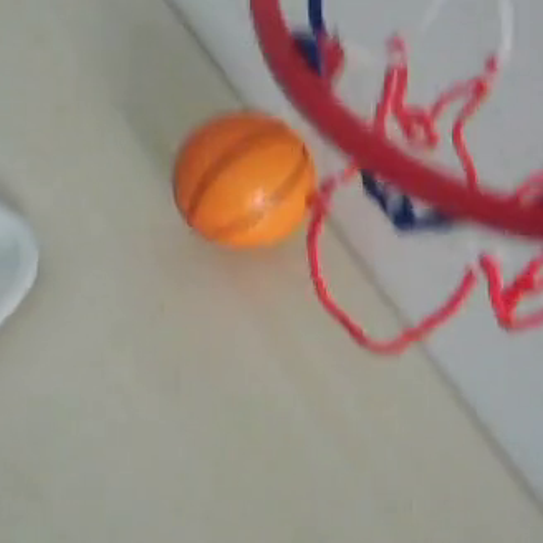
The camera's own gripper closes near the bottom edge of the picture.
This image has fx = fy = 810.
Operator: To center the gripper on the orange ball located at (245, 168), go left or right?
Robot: left
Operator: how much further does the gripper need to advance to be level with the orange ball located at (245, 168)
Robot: 22.1 centimeters
